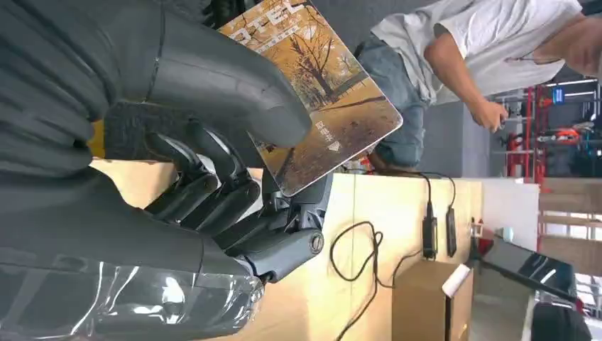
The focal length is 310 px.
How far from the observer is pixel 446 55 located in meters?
0.888

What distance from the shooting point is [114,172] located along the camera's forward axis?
0.259 m

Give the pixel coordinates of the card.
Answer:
(322, 93)

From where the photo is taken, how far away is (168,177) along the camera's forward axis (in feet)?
0.978
